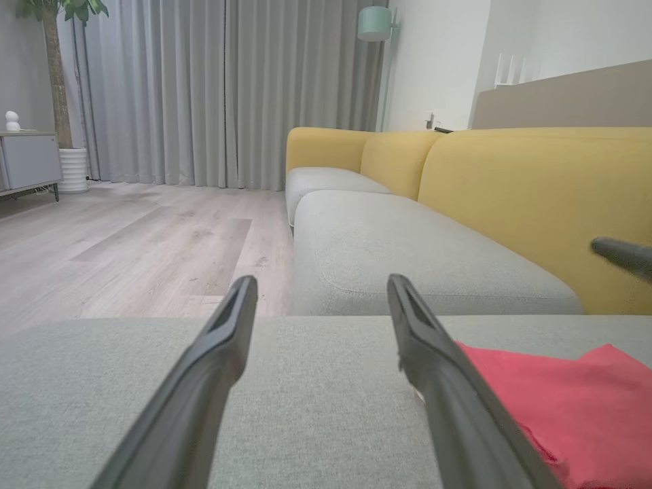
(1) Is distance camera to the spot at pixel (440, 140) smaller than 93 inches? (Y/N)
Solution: Y
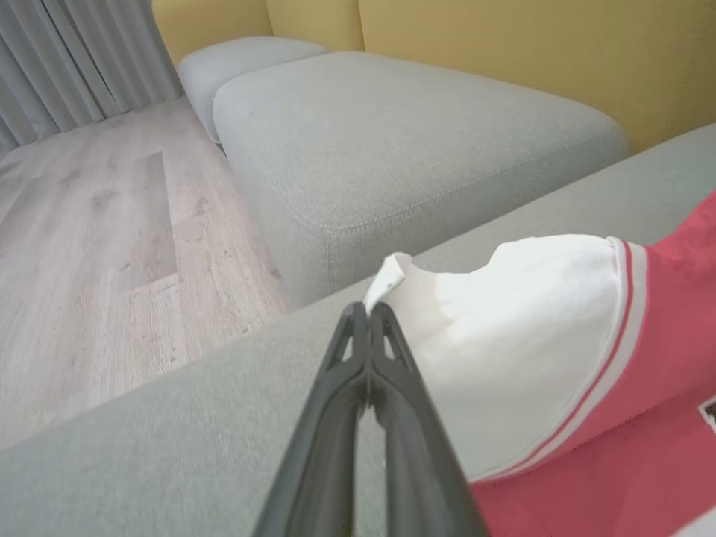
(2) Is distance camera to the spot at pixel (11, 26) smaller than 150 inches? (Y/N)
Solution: Y
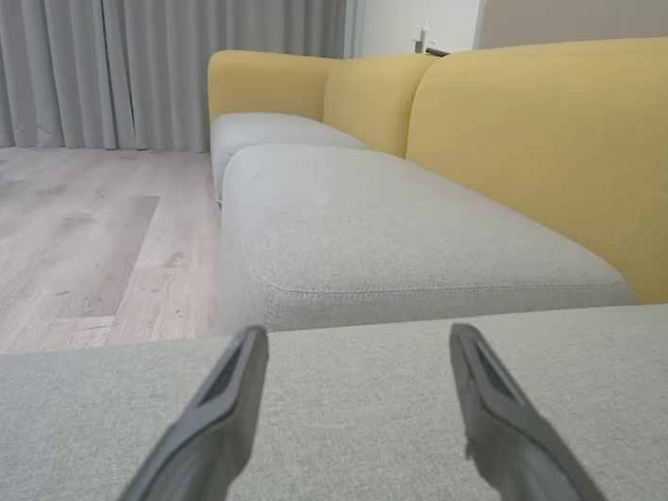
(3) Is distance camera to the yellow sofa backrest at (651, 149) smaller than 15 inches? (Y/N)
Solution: N
